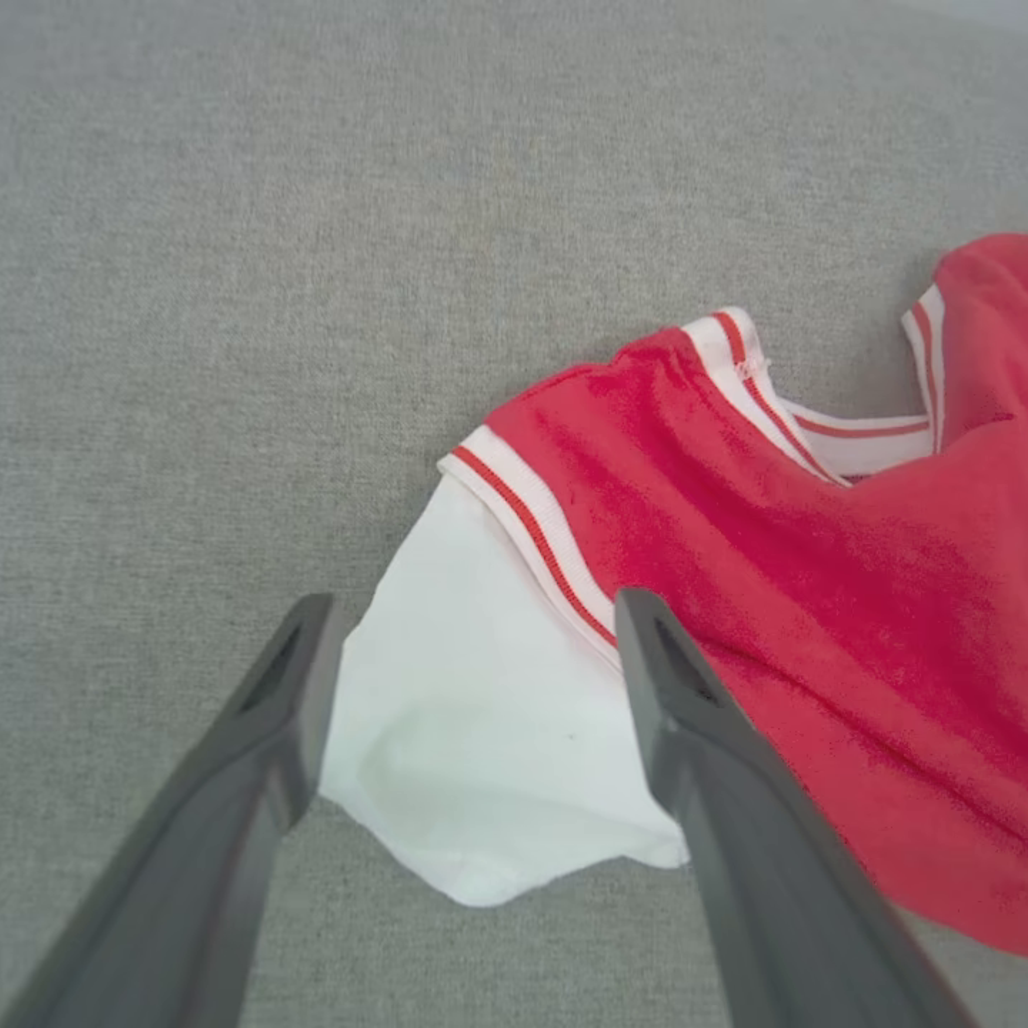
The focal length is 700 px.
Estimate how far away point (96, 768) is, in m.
0.181
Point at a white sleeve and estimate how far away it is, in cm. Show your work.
Position in the image: (483, 766)
Opposite edges: (366, 827), (591, 647)
Size in pixels = sqrt((591 - 366)^2 + (827 - 647)^2) = 288 px
Actual size ≈ 7.1 cm
Distance from the camera = focal length * actual size / size in pixels = 700 * 7.1 / 288 = 17.3 cm
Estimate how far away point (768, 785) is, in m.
0.068
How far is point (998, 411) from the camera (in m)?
0.186
